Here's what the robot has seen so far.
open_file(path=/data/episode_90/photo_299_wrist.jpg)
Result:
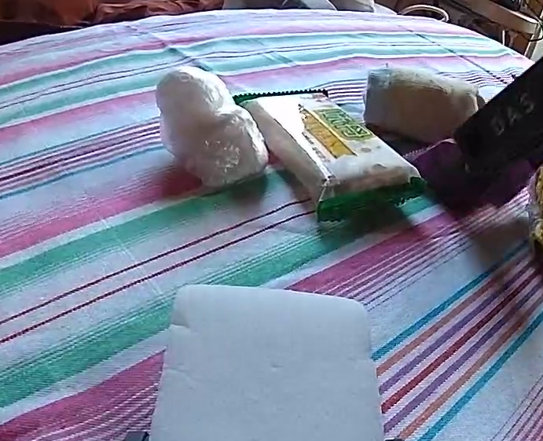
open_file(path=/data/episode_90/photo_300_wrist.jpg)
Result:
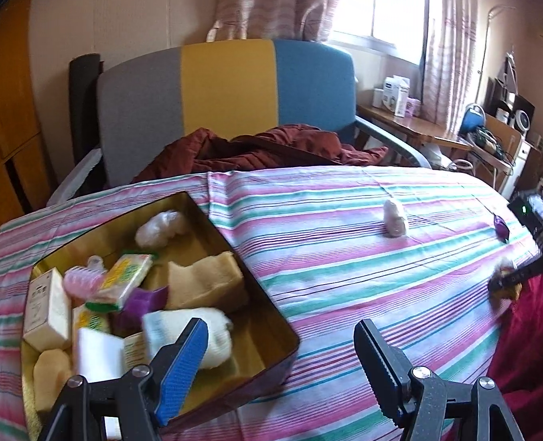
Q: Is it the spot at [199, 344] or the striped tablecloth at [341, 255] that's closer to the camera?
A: the spot at [199, 344]
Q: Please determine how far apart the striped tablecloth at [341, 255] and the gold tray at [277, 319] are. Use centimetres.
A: 15.8cm
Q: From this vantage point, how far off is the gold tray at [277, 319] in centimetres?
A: 19.5cm
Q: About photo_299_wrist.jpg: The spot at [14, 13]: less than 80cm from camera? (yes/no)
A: yes
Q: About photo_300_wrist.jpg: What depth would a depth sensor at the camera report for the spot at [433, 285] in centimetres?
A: 27.6cm
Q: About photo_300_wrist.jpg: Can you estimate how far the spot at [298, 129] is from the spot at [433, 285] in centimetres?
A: 54.2cm
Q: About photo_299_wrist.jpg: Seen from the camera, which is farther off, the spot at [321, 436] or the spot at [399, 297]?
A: the spot at [399, 297]
